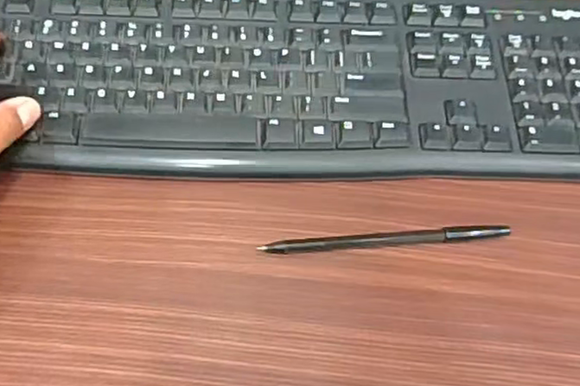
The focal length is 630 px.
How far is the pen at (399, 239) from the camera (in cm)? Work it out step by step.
Opposite edges: (257, 248), (511, 231)
True size parallel to the image plane ~ 15.3 cm
Size in the image = sqrt((511 - 257)**2 + (248 - 231)**2) = 255 px
Distance from the camera = focal length * true size / size in the image = 630 * 15.3 / 255 = 37.8 cm
